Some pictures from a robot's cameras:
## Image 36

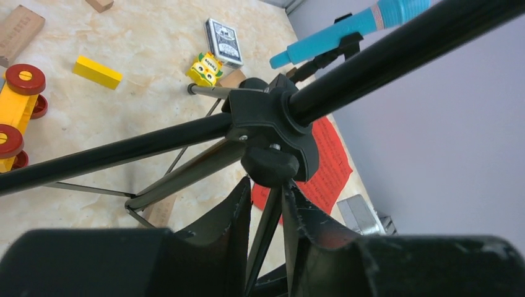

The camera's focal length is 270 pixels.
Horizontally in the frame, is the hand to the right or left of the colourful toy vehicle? right
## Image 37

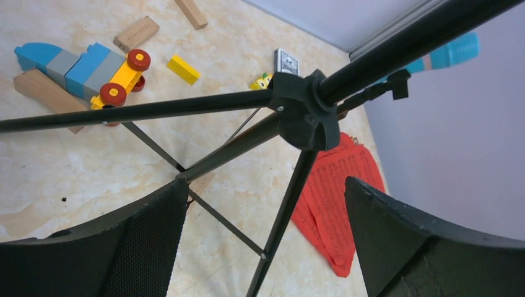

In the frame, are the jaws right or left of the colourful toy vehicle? right
